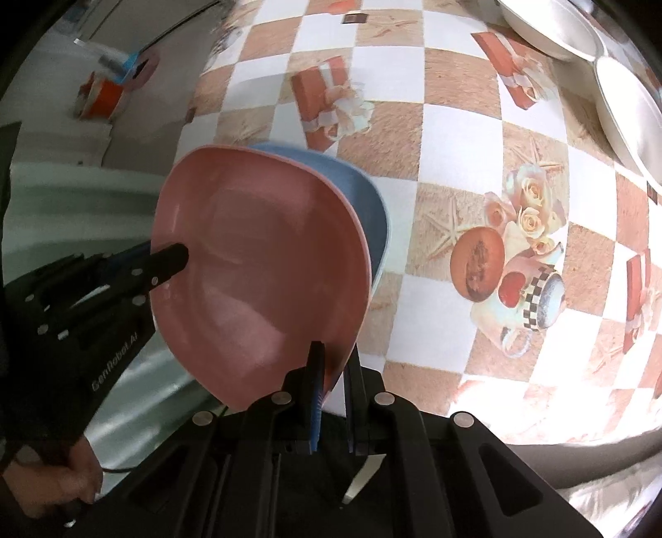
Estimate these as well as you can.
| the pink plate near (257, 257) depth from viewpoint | 15.0 centimetres |
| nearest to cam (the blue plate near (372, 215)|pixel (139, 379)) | the blue plate near (372, 215) |
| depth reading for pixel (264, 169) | 12.0 centimetres |
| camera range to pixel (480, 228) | 14.9 centimetres |
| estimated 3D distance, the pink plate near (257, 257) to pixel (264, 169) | 5.3 centimetres |
